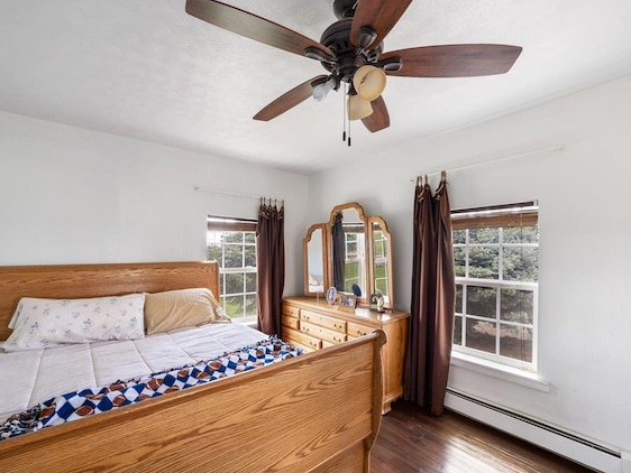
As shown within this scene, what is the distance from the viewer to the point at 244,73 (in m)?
1.73

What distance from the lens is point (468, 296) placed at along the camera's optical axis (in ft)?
8.64

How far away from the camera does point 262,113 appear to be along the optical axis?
1627 millimetres

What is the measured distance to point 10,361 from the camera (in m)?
1.63

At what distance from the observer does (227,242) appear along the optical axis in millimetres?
3407

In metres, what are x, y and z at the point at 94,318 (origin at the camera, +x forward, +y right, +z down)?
(2.06, -1.66, 0.62)

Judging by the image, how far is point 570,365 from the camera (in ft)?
6.64

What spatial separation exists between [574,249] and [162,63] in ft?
9.37

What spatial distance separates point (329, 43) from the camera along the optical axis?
1152 mm

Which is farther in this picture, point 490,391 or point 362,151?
point 362,151

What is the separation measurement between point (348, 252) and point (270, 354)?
1812mm

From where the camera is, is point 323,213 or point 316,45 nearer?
point 316,45

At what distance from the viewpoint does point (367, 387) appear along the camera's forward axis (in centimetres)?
147

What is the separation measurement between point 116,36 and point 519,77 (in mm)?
2266

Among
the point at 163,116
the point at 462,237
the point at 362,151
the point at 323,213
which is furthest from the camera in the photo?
the point at 323,213

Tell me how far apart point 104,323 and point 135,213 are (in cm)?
108

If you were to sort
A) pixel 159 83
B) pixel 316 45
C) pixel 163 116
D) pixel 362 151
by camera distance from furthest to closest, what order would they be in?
pixel 362 151 → pixel 163 116 → pixel 159 83 → pixel 316 45

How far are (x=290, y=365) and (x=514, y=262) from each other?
7.00 feet

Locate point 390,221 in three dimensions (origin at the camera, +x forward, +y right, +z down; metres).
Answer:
(3.10, 0.77, -0.15)

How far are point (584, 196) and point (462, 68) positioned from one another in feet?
4.90

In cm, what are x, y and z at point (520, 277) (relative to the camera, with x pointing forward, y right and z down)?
(236, 160, 33)

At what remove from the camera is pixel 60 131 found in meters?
2.36

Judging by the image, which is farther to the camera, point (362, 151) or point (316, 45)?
point (362, 151)
